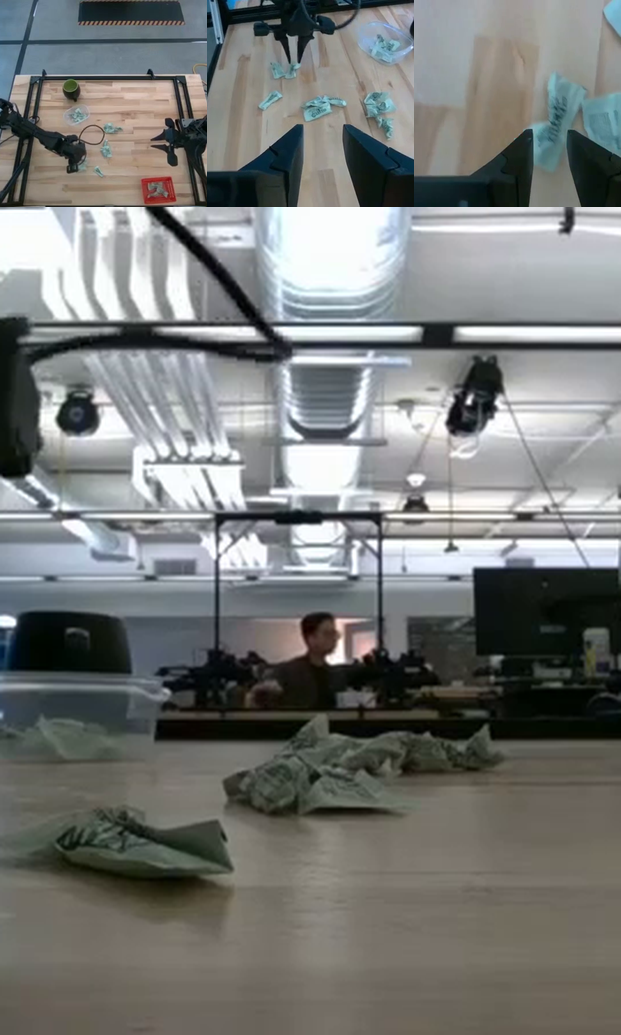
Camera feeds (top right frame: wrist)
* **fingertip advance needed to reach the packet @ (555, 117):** 0.019 metres
